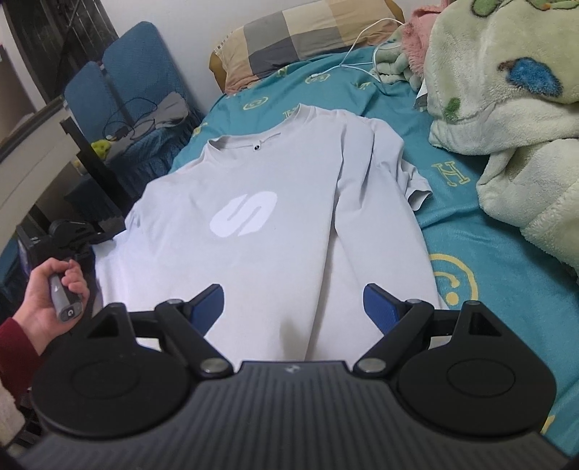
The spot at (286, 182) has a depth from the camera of 347 mm.
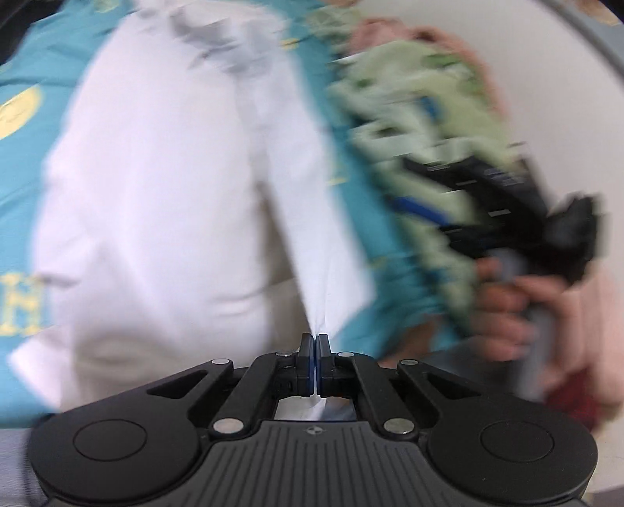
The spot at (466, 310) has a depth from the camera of 426 mm.
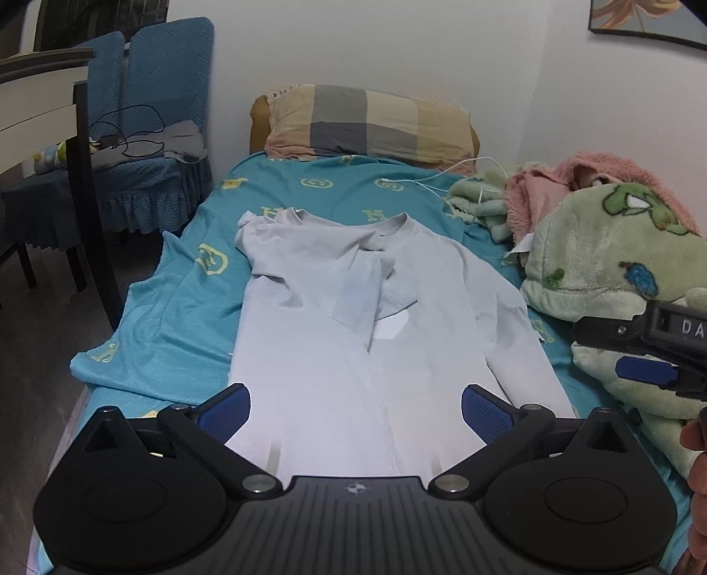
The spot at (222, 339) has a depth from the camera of 310 mm.
